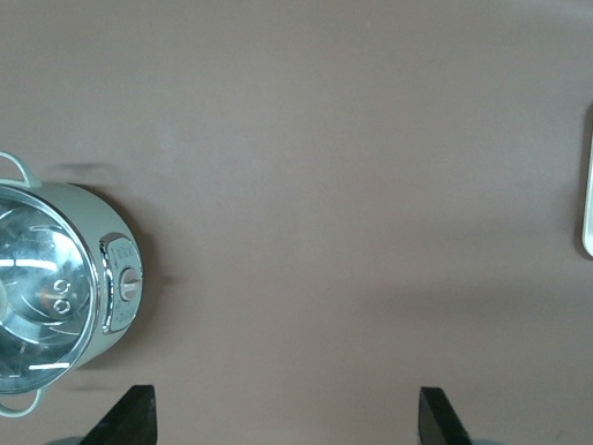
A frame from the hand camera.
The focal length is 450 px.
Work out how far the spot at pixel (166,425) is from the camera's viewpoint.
About 64.4 centimetres.

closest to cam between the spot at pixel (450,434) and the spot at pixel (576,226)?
The spot at pixel (450,434).

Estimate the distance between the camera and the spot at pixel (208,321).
About 63.1 centimetres.

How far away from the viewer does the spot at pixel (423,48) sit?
About 59.0 centimetres.

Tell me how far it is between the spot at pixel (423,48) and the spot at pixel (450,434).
About 56.8 centimetres.

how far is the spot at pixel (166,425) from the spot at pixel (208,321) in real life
About 17.1 centimetres.

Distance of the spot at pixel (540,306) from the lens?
About 59.6 centimetres.

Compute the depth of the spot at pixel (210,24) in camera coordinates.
About 60.8 centimetres.

